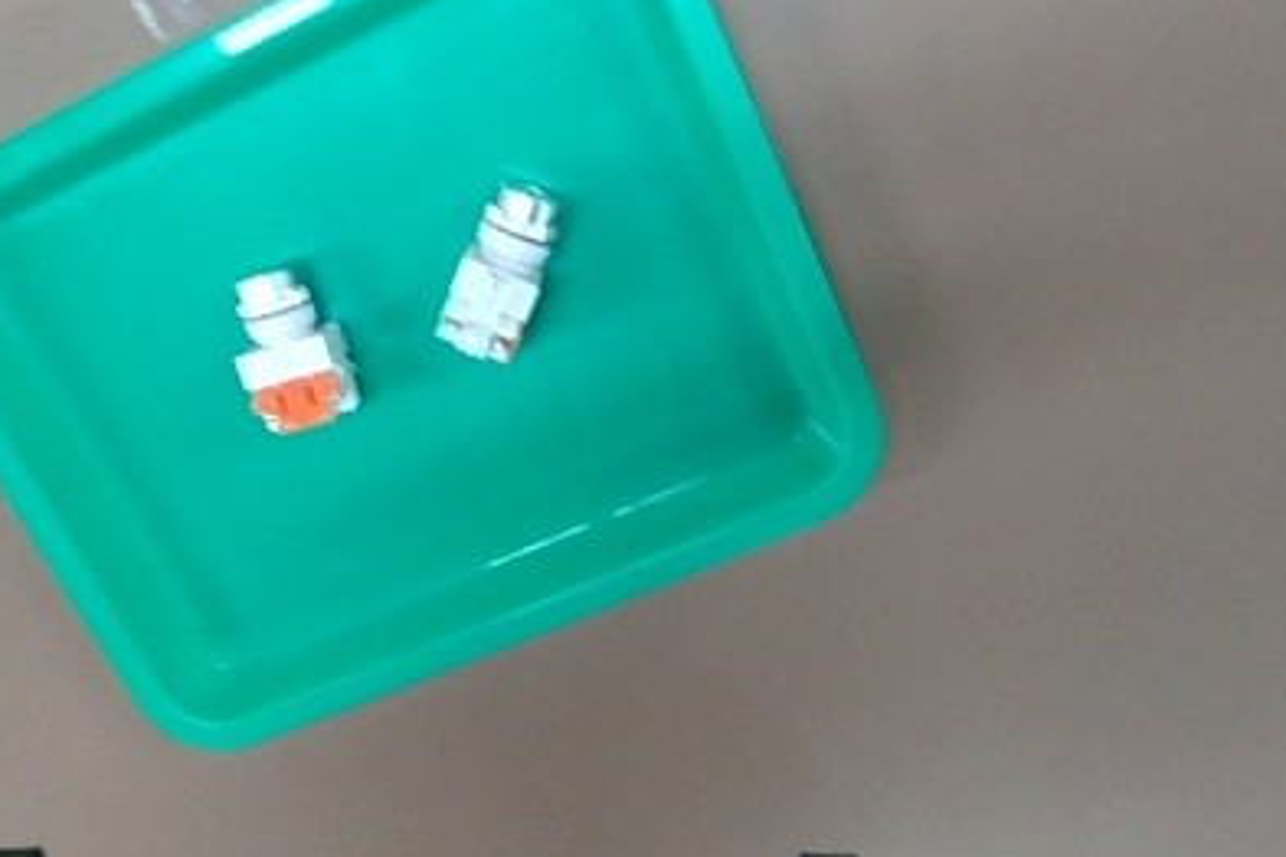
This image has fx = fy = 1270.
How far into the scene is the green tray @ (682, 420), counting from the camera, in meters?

about 0.515m

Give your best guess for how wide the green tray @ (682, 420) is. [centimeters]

about 32.7cm

